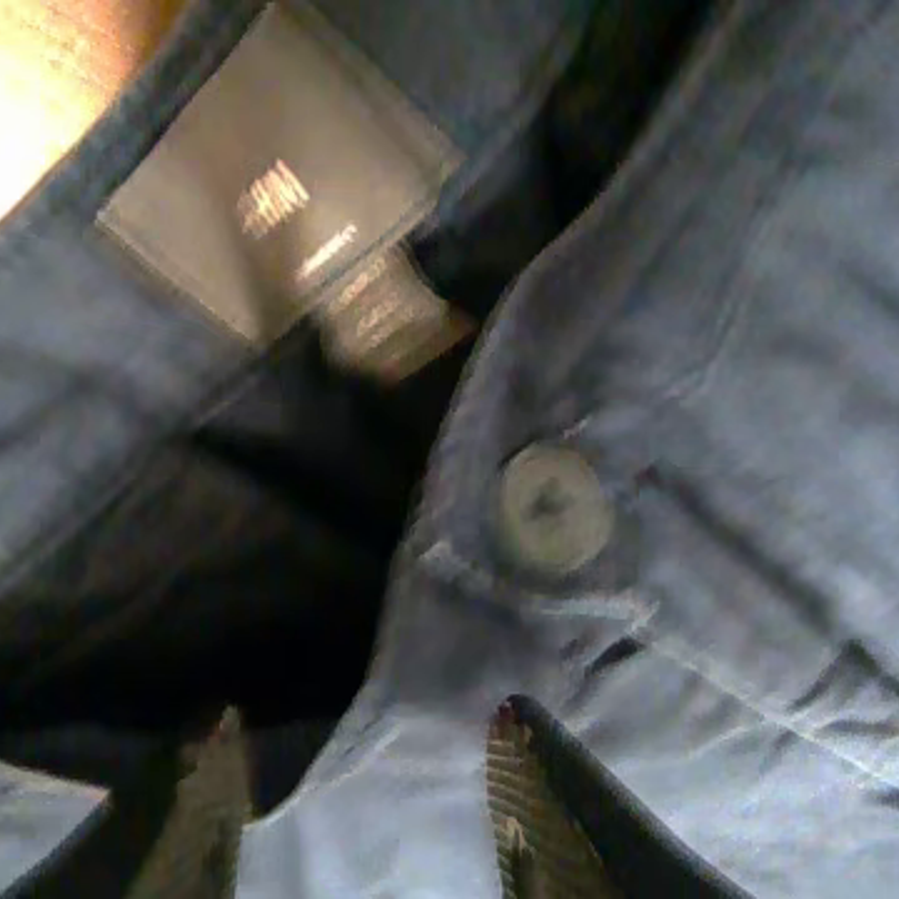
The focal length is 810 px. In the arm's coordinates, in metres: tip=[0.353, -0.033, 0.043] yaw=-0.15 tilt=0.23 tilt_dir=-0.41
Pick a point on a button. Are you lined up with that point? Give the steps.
Button: at (555, 515)
Spot straight below the gripper: (300, 524)
Offset right in the picture ≈ 0.044 m
Offset up in the picture ≈ -0.002 m
Picture right, in the arm's axes = (cos(yaw), sin(yaw)) = (cos(-0.15), sin(-0.15)) = (0.989, -0.149)
Picture up, in the arm's axes = (-sin(yaw), cos(yaw)) = (0.149, 0.989)
Move = offset right × picture right + offset up × picture up = 0.044 × (0.989, -0.149) + (-0.002) × (0.149, 0.989) = (0.043, -0.009) m
New position = tip + move = (0.353, -0.033) + (0.043, -0.009) = (0.396, -0.042) m
Length of the move = √(0.043² + (-0.009)²) = 0.044 m
Lined up (within 0.02 m)? 0.044 ≥ 0.02, so no
